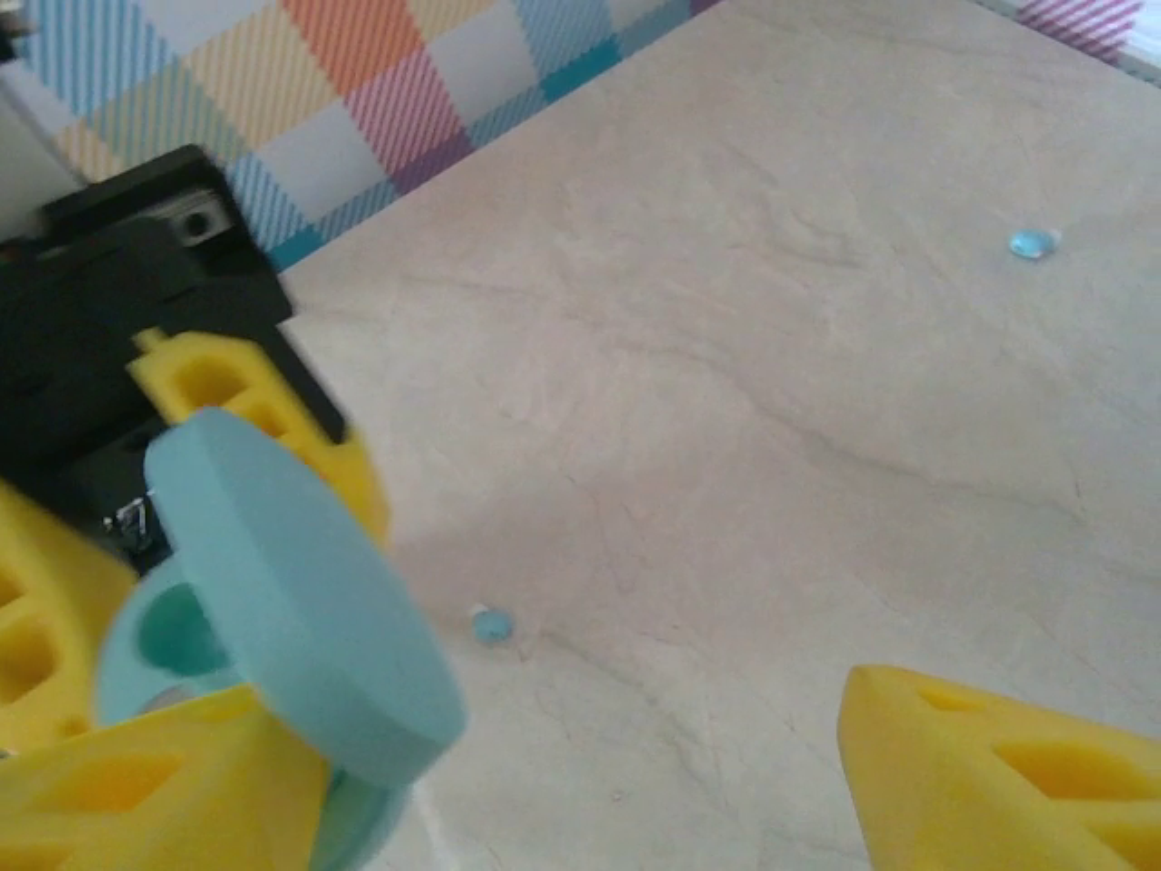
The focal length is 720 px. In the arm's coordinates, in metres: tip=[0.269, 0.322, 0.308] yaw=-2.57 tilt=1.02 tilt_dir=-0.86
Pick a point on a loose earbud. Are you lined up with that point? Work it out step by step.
Loose earbud: pixel (492, 626)
Spot straight below the gripper: (722, 823)
Gap right in the image: about -0.119 m
Gap up in the image: about 0.103 m
Image right, in the arm's axes = (cos(yaw), sin(yaw)) = (cos(-2.57), sin(-2.57)) = (-0.841, -0.541)
Image up, in the arm's axes = (-sin(yaw), cos(yaw)) = (0.541, -0.841)
Move = gap right * image right + gap up * image up = -0.119 * (-0.841, -0.541) + 0.103 * (0.541, -0.841) = (0.156, -0.022) m
Target = tip + move = (0.269, 0.322) + (0.156, -0.022) = (0.425, 0.300) m
Distance to move = sqrt(0.156^2 + (-0.022)^2) = 0.158 m
Lined up (within 0.02 m)? 0.158 >= 0.02, so no
